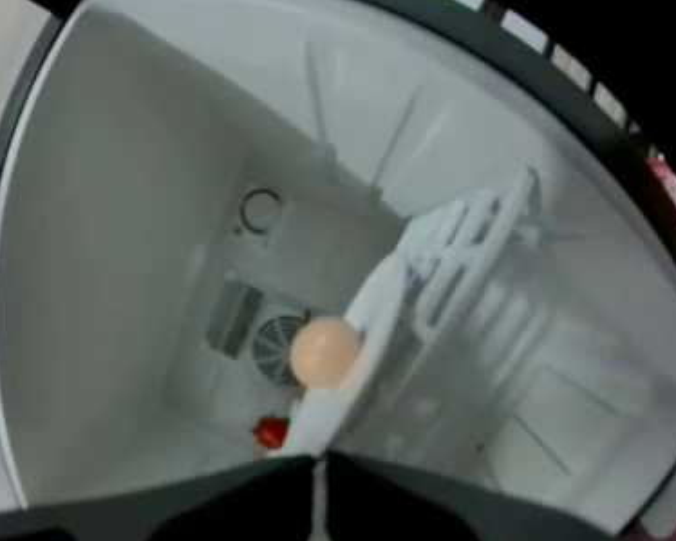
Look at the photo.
Measured from the camera, is the spot at pixel (385, 78) farther than the spot at pixel (566, 335)? (yes/no)
Answer:
no
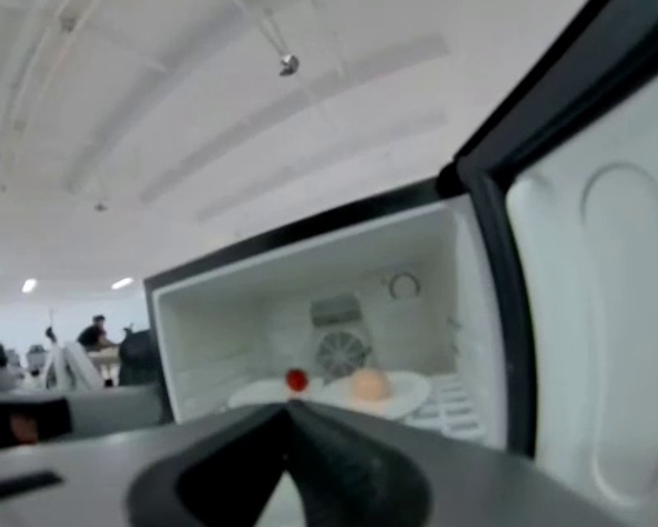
Measured from the camera, is the spot at pixel (405, 210) farther than the spot at pixel (187, 359)? (yes/no)
Answer:
no
